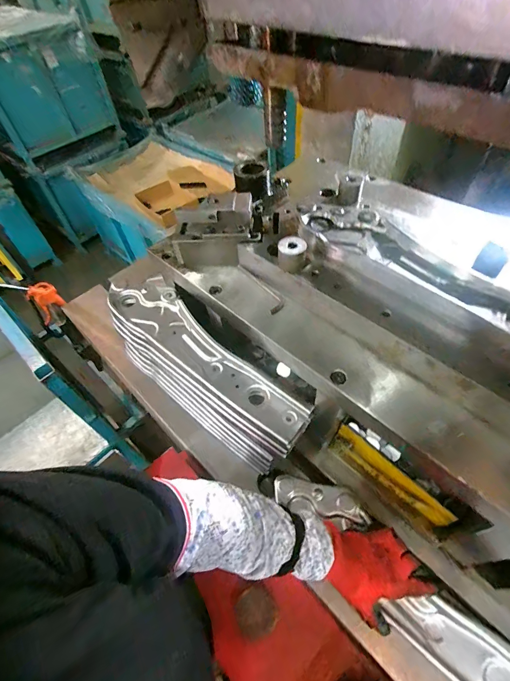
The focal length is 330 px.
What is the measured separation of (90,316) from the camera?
2.874ft

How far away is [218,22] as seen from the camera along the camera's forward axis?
0.339 m

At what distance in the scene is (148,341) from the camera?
590 millimetres

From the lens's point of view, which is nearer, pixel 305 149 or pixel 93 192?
pixel 305 149

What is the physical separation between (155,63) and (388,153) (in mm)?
926

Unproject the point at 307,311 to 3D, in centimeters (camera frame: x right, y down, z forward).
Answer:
(8.1, -4.5, 51.1)

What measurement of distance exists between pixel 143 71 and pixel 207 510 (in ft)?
1.688

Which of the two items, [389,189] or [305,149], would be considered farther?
[305,149]

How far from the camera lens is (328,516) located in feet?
1.764

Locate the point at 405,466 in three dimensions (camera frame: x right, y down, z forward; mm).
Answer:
(236, 197, 520)

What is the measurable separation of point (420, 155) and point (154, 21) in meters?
1.055

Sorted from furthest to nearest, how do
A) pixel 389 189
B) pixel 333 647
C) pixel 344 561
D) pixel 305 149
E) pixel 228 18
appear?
1. pixel 305 149
2. pixel 389 189
3. pixel 333 647
4. pixel 344 561
5. pixel 228 18

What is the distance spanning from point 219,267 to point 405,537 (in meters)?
0.552

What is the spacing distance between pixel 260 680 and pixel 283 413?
1.219 feet

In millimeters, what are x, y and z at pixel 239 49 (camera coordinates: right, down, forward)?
(-15, -284, 324)

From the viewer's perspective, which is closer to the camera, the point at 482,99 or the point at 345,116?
the point at 482,99

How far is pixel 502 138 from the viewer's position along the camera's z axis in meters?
0.219

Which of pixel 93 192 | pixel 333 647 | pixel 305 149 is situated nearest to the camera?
pixel 333 647

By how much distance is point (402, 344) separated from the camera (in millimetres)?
411

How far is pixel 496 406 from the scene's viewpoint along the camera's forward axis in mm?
359

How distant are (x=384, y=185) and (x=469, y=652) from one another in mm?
791

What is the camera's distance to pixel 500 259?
456 mm

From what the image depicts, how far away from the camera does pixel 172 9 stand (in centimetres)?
34.0
